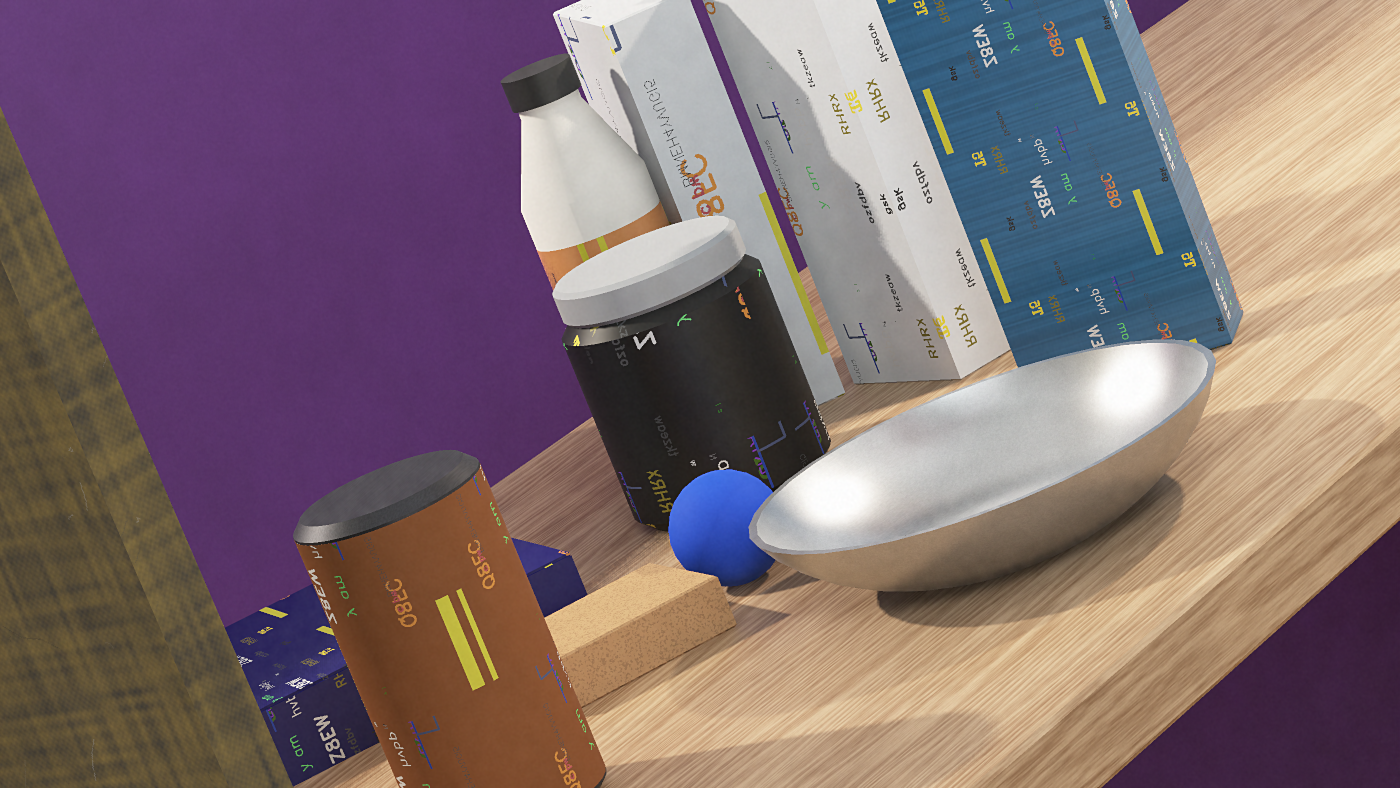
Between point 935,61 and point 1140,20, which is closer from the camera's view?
point 935,61

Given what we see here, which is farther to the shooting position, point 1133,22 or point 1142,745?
point 1133,22

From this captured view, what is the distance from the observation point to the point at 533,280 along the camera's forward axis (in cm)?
256.3

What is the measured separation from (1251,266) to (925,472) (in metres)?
0.236

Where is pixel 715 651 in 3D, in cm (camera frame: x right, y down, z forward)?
(0.5, 9.1, 179.3)

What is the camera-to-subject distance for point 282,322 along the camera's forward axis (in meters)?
2.430

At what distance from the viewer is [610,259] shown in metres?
1.981

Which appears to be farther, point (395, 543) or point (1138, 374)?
point (1138, 374)

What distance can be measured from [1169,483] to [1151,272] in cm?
16.1

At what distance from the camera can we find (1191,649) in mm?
1638

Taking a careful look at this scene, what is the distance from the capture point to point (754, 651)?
1774 millimetres

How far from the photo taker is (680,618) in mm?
1802

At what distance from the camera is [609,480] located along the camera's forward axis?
208.7 centimetres

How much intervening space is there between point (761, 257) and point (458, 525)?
433 millimetres

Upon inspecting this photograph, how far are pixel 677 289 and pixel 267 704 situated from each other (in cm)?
23.5

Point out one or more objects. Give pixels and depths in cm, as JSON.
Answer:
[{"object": "bowl", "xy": [989, 468], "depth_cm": 184.0}, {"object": "jar", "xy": [687, 364], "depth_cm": 193.6}]

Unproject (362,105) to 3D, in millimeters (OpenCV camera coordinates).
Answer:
(-165, -141, 2489)

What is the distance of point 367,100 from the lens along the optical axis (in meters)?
2.492
